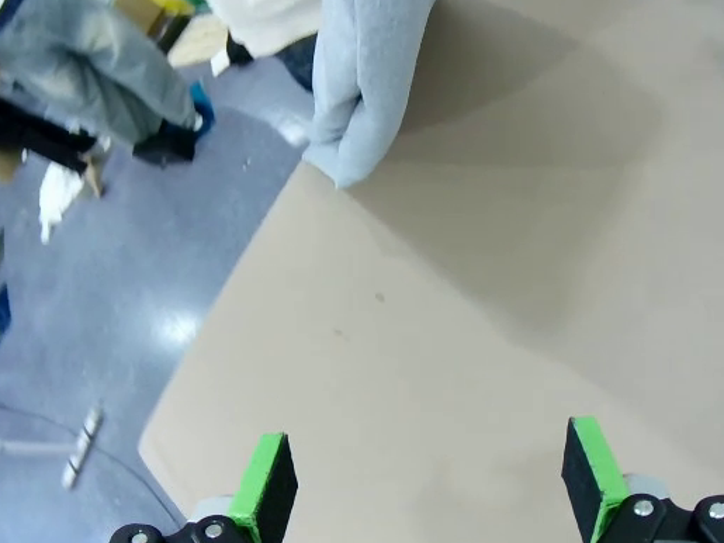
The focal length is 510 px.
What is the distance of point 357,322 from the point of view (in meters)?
0.513

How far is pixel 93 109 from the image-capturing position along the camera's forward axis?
1.755 metres

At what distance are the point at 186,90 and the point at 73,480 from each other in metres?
1.803

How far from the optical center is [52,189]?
241.5 cm

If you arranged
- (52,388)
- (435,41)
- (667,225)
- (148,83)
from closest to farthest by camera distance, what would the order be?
(667,225), (435,41), (148,83), (52,388)

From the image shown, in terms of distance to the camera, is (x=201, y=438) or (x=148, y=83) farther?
(x=148, y=83)

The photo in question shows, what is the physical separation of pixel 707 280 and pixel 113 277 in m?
2.191

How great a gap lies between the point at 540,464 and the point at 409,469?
124mm

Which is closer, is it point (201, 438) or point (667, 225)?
point (667, 225)

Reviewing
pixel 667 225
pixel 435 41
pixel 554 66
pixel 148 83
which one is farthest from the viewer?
pixel 148 83

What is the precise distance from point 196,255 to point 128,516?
1.106m

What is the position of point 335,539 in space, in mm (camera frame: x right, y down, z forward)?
(-29, 274, 472)

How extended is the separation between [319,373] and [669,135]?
422 millimetres

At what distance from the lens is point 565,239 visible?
1.424 feet

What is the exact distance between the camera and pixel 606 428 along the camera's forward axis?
0.382 m

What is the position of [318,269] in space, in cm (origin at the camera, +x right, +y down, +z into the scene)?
(-4.7, -0.2, 54.8)

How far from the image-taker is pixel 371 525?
0.458 meters

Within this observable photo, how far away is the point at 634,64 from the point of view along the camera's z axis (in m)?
0.431

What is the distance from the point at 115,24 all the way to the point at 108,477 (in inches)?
71.59

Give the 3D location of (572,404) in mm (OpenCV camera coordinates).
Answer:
(181, 114, 401)

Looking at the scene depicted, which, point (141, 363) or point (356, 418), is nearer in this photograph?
point (356, 418)

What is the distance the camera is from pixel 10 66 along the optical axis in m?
1.433

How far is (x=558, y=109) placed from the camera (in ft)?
1.512
